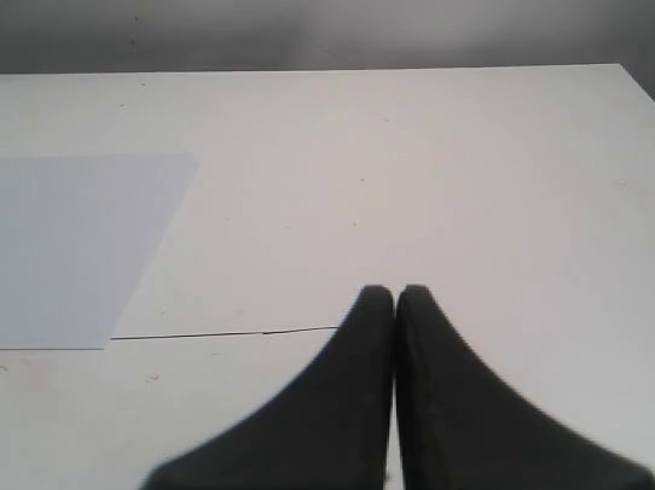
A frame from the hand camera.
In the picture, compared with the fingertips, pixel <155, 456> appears lower.
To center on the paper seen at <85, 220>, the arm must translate left.
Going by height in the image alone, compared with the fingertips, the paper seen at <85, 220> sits higher.
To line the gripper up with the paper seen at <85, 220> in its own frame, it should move 21.8 cm to the left and 10.1 cm down.
